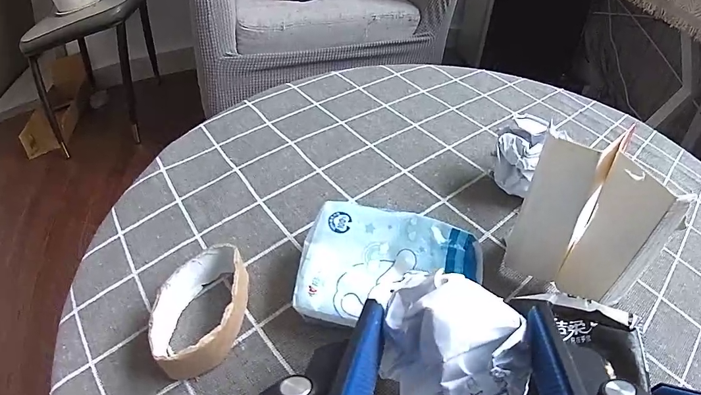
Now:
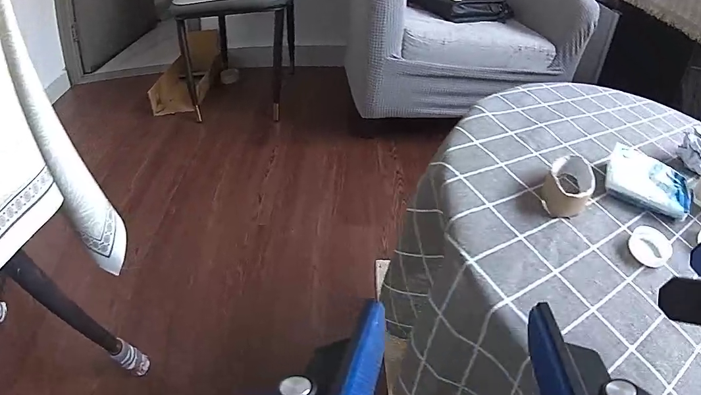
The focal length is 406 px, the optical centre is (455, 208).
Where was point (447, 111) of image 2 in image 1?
hidden
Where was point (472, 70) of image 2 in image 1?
[318, 53]
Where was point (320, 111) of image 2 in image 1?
[182, 122]
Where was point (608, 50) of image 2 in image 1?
[493, 3]
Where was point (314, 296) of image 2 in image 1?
hidden
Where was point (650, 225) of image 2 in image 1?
hidden
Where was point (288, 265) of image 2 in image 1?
hidden
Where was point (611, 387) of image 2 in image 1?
on the gripper
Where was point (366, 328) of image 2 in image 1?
on the gripper
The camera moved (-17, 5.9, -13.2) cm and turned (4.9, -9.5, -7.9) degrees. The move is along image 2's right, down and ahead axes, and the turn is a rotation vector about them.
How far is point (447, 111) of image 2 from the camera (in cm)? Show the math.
In image 1: hidden, so can't triangulate
Depth by eye ≈ 118.3 cm
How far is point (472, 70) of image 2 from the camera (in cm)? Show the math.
In image 1: (318, 53)
Lens distortion: too large to triangulate
Depth by eye ≈ 109.4 cm
